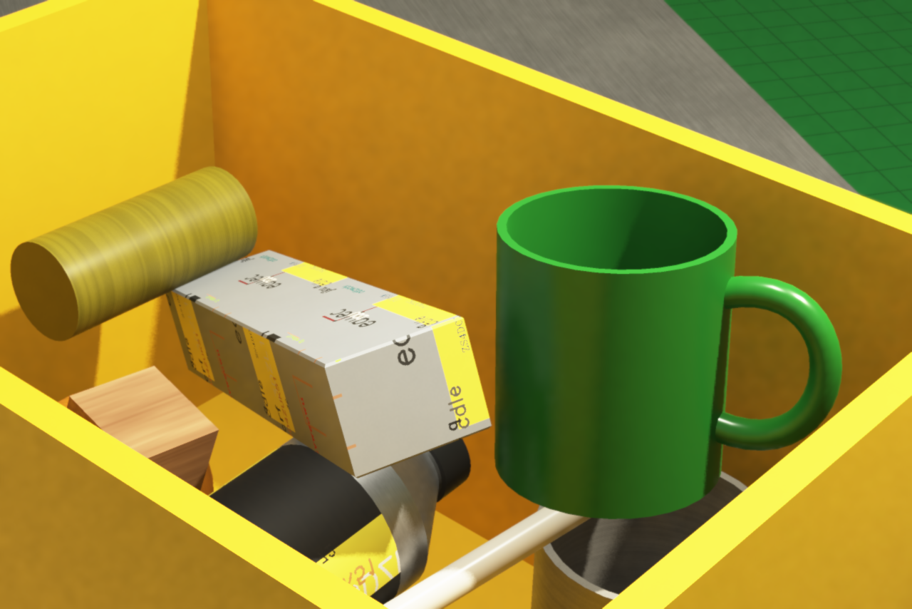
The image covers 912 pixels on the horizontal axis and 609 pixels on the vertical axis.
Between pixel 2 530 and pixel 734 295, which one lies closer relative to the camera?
pixel 2 530

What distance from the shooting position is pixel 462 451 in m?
0.627

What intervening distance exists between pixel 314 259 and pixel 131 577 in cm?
32.0

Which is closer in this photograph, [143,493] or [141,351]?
[143,493]

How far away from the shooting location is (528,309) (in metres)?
0.560

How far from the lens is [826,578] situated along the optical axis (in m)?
0.504

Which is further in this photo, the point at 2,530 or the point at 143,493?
the point at 2,530

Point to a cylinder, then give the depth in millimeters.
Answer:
(132,252), 673 millimeters

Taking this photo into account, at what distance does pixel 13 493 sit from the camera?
50.3 centimetres

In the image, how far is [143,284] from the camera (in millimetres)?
678

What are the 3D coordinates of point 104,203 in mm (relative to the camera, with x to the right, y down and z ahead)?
(-146, -42, 761)

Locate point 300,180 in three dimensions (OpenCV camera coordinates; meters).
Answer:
(-0.065, -0.052, 0.769)

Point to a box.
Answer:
[332,359]

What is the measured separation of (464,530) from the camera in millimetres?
787

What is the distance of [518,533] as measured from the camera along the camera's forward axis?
1.974 feet

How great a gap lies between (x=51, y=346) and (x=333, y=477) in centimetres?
23.2

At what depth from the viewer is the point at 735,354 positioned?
0.645 meters

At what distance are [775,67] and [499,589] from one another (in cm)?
205.0

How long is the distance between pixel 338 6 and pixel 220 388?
0.514 feet
